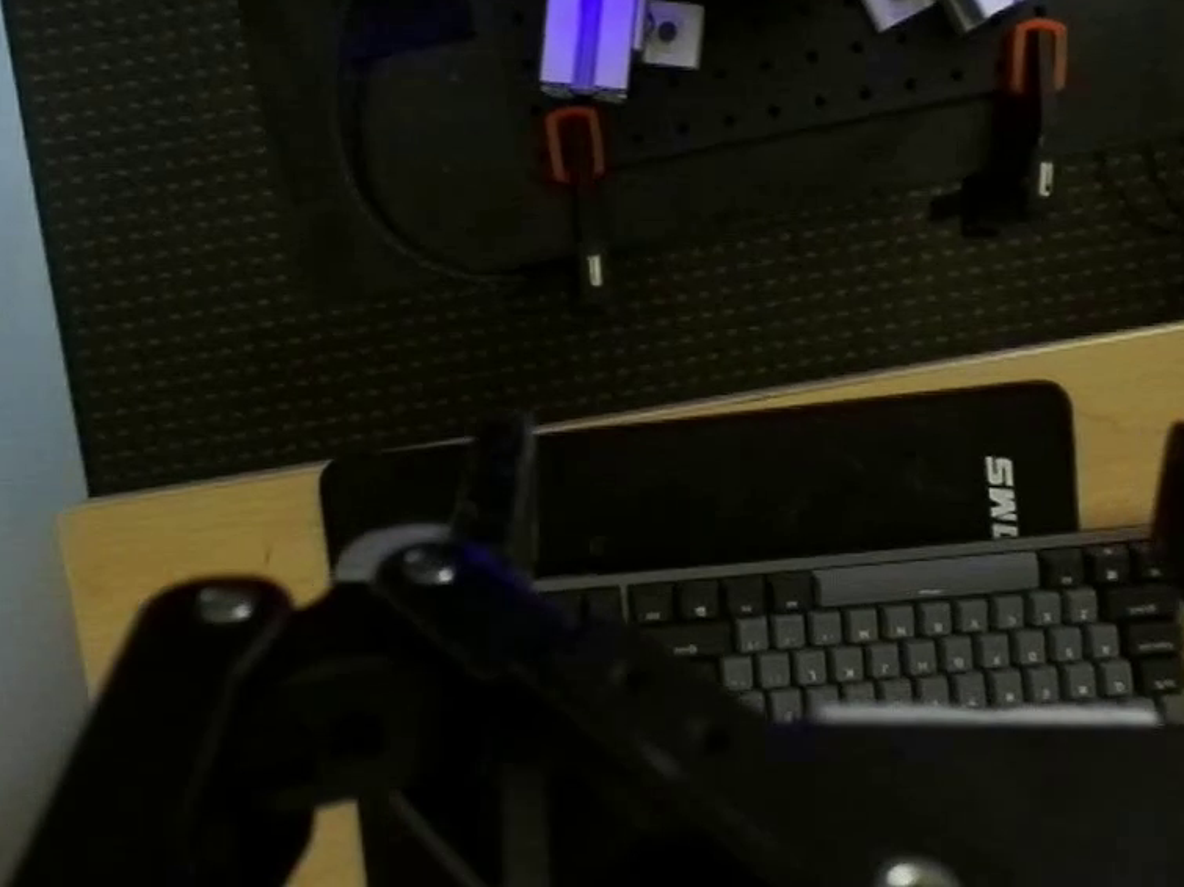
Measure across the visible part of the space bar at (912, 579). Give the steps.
Real size ≈ 11.7 cm
Opposite edges: (817, 588), (1037, 569)
Apparent size = sqrt((1037 - 817)^2 + (588 - 569)^2) = 221 px
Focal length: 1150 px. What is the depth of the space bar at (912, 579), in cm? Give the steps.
Depth = focal length * real size / apparent size = 1150 * 11.7 / 221 = 60.9 cm
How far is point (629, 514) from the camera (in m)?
0.628
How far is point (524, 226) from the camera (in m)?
0.637
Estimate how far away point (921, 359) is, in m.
1.425
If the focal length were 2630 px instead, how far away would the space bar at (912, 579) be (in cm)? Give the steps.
Depth = focal length * real size / apparent size = 2630 * 11.7 / 221 = 139.2 cm
